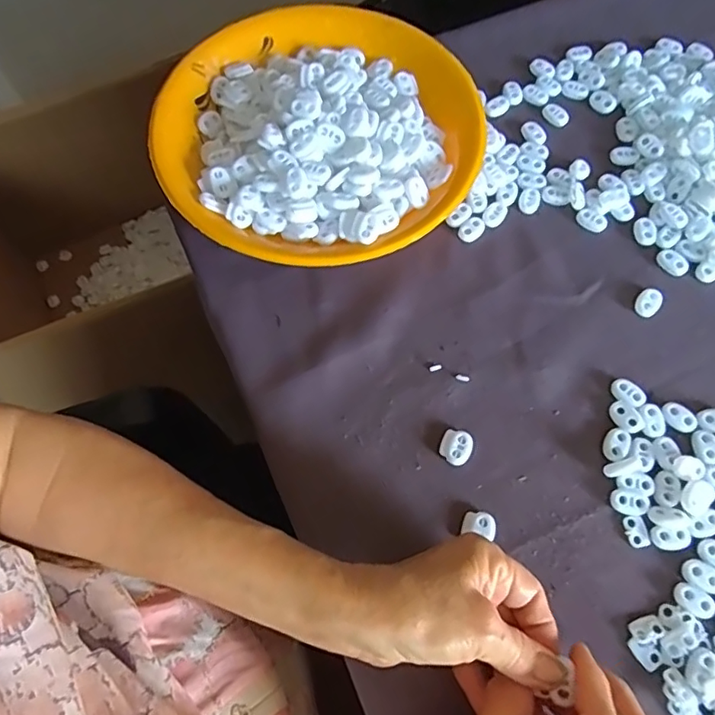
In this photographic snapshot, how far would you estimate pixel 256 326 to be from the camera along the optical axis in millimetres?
396

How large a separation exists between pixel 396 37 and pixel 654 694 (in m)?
0.498

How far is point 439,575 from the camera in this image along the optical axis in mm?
269

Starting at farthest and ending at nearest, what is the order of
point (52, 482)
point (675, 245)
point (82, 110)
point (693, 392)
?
1. point (82, 110)
2. point (675, 245)
3. point (693, 392)
4. point (52, 482)

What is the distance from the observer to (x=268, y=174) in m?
0.397

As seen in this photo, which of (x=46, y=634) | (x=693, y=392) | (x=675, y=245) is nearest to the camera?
(x=46, y=634)

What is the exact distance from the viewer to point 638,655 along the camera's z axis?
1.039 ft

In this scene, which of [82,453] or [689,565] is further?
[689,565]

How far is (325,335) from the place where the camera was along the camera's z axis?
15.36 inches

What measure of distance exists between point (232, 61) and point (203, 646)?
43.1cm

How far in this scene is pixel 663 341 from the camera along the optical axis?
15.60 inches

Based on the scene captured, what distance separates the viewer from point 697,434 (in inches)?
14.35

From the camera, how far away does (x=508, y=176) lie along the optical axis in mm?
445

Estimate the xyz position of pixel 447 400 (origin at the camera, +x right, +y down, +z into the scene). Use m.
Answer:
(0.060, 0.029, 0.375)

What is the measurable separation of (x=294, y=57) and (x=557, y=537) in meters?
0.420

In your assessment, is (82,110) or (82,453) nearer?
(82,453)

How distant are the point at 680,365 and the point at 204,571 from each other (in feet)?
1.102

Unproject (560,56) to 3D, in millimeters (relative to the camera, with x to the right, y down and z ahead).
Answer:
(180, -267, 501)

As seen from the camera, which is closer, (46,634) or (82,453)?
(46,634)

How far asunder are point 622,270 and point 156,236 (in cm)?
83.4

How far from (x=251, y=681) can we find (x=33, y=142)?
0.838m

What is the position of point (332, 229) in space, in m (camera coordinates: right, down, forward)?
(-0.018, -0.091, 0.395)

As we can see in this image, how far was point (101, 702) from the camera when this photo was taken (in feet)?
0.766
